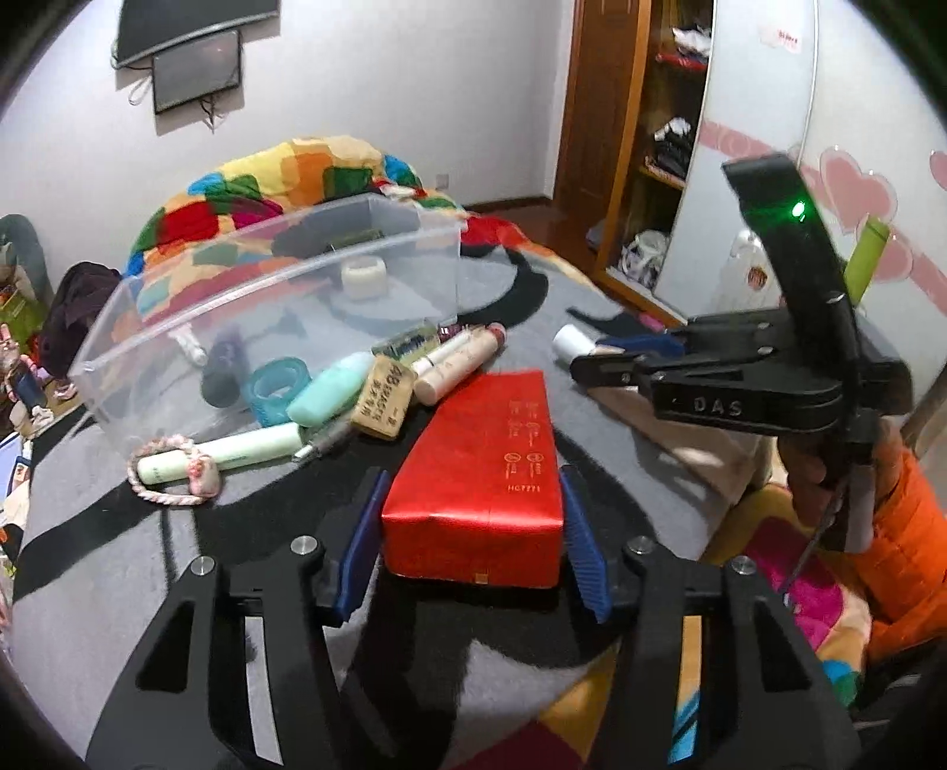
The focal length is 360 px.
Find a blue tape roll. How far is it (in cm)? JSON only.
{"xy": [271, 388], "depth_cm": 17.6}
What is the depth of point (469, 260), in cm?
33.6
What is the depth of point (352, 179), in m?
0.795
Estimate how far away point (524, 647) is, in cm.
10.1
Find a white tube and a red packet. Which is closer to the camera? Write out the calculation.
White tube: at (274, 442), depth ≈ 15.7 cm
Red packet: at (474, 498), depth ≈ 10.5 cm
Depths: 10.5 < 15.7
Closer: red packet
